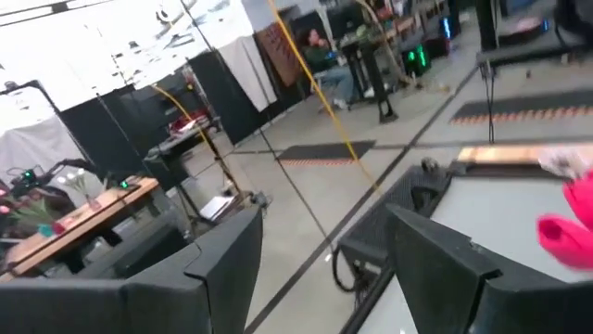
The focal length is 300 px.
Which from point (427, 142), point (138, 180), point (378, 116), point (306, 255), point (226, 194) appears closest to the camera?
point (306, 255)

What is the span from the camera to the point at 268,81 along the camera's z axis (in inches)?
223.55

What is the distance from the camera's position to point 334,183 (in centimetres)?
301.6

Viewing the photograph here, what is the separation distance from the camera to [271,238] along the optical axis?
2.639m

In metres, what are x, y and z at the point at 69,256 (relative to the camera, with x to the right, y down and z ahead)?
(-1.676, 0.633, 2.173)

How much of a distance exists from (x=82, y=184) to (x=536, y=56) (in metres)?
2.868

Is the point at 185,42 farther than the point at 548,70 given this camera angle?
Yes

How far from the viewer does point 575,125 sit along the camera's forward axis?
220.3cm

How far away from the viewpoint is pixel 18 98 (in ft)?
8.925

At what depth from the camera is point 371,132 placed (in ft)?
12.275

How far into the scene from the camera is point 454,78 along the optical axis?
13.504 ft

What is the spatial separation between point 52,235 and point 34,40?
96.84 inches

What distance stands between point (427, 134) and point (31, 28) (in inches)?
172.61

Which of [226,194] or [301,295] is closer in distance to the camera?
[301,295]

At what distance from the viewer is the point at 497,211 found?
25.09 inches

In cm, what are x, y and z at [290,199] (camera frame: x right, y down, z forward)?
(-8.7, 31.2, 313.6)

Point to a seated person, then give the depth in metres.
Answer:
[323,56], 4.800 metres

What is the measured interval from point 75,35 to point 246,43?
2.630 metres
